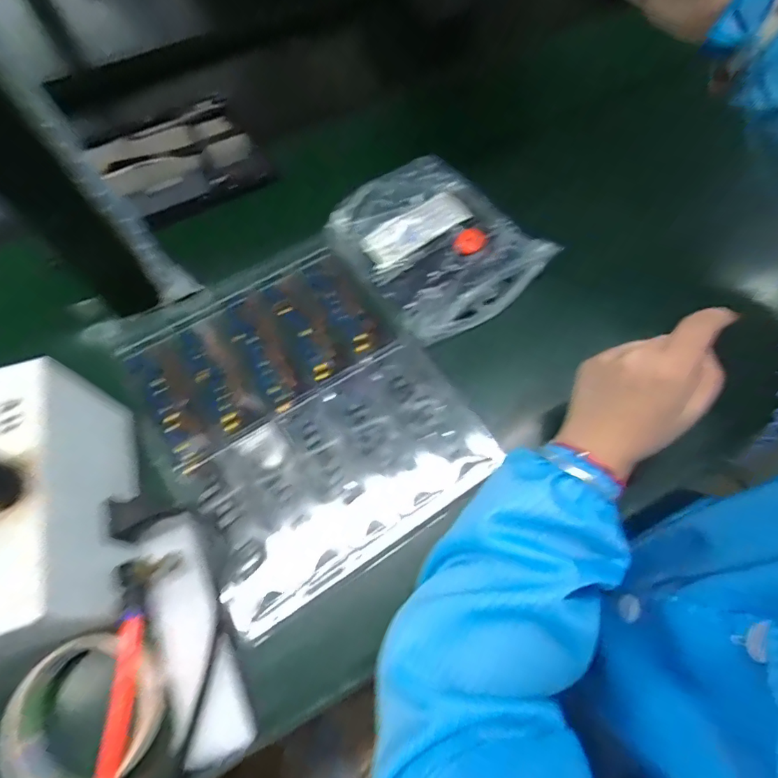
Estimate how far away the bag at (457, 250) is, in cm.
42.8
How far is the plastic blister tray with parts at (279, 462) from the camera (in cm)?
39.0
